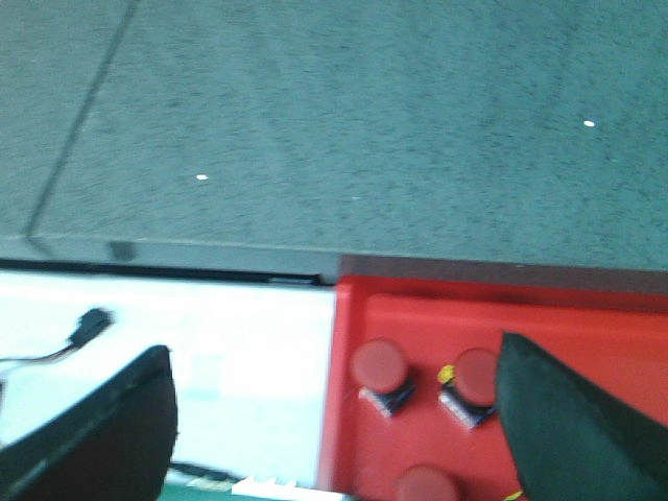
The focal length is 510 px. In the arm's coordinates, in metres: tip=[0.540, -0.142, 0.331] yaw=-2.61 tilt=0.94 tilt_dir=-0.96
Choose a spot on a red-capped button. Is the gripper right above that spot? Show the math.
Red-capped button: at (423, 482)
Where the gripper would land: (387, 496)
Error right in the image ≈ 0.021 m
Error up in the image ≈ 0.008 m
Image right, in the arm's axes = (cos(yaw), sin(yaw)) = (cos(-2.61), sin(-2.61)) = (-0.862, -0.507)
Image up, in the arm's axes = (-sin(yaw), cos(yaw)) = (0.507, -0.862)
Move = error right · image right + error up · image up = 0.021 · (-0.862, -0.507) + 0.008 · (0.507, -0.862) = (-0.014, -0.018) m
New position = tip + move = (0.540, -0.142) + (-0.014, -0.018) = (0.526, -0.160) m
Distance to move = √((-0.014)² + (-0.018)²) = 0.023 m
Lined up (within 0.02 m)? 0.023 ≥ 0.02, so no
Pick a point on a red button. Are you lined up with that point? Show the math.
Red button: at (379, 364)
Where the gripper would land: (387, 496)
Error right in the image ≈ 0.000 m
Error up in the image ≈ 0.080 m
Image right, in the arm's axes = (cos(yaw), sin(yaw)) = (cos(-2.61), sin(-2.61)) = (-0.862, -0.507)
Image up, in the arm's axes = (-sin(yaw), cos(yaw)) = (0.507, -0.862)
Move = error right · image right + error up · image up = 0.000 · (-0.862, -0.507) + 0.080 · (0.507, -0.862) = (0.041, -0.069) m
New position = tip + move = (0.540, -0.142) + (0.041, -0.069) = (0.581, -0.211) m
Distance to move = √(0.041² + (-0.069)²) = 0.080 m
Lined up (within 0.02 m)? 0.080 ≥ 0.02, so no
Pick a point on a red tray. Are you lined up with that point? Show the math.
Red tray: at (611, 336)
Where the gripper would land: (387, 496)
Error right in the image ≈ 0.182 m
Error up in the image ≈ 0.119 m
Image right, in the arm's axes = (cos(yaw), sin(yaw)) = (cos(-2.61), sin(-2.61)) = (-0.862, -0.507)
Image up, in the arm's axes = (-sin(yaw), cos(yaw)) = (0.507, -0.862)
Move = error right · image right + error up · image up = 0.182 · (-0.862, -0.507) + 0.119 · (0.507, -0.862) = (-0.097, -0.195) m
New position = tip + move = (0.540, -0.142) + (-0.097, -0.195) = (0.443, -0.337) m
Distance to move = √((-0.097)² + (-0.195)²) = 0.218 m
Lined up (within 0.02 m)? 0.218 ≥ 0.02, so no
